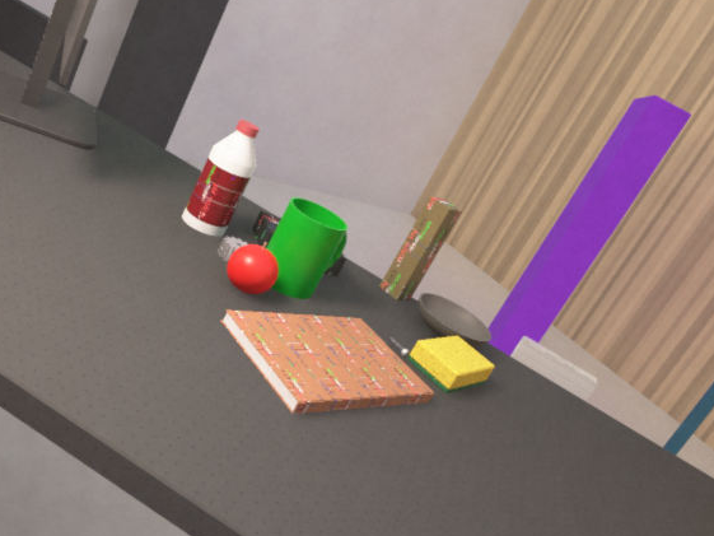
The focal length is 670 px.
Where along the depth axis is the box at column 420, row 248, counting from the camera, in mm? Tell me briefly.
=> 1071 mm.
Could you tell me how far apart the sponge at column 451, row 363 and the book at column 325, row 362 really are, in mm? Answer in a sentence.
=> They're about 206 mm apart.
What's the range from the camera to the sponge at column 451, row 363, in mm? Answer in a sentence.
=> It's 886 mm away.
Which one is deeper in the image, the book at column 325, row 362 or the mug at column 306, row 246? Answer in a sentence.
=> The mug is farther.
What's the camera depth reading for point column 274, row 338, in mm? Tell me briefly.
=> Somewhere near 749 mm.
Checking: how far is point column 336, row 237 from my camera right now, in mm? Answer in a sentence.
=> I'd say 890 mm.
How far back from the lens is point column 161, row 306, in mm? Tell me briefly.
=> 721 mm.
